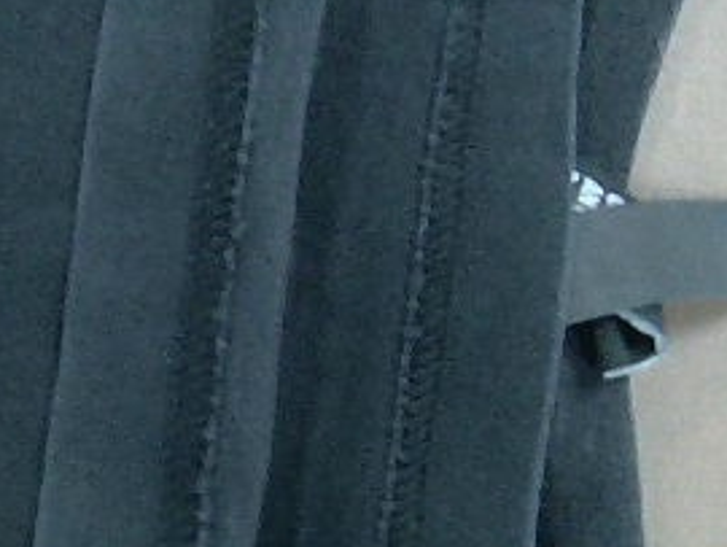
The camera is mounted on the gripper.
The range from the camera to the spot at (391, 17) is 0.191 meters.
The estimated depth of the spot at (679, 286) from the camera is 0.193 meters.
The camera's distance to the spot at (674, 268) is greater than its distance to the spot at (152, 545) by 0.033 meters.
The depth of the spot at (537, 297) is 0.181 meters.
Relative to the camera, the spot at (284, 146) sits at a depth of 0.180 meters.
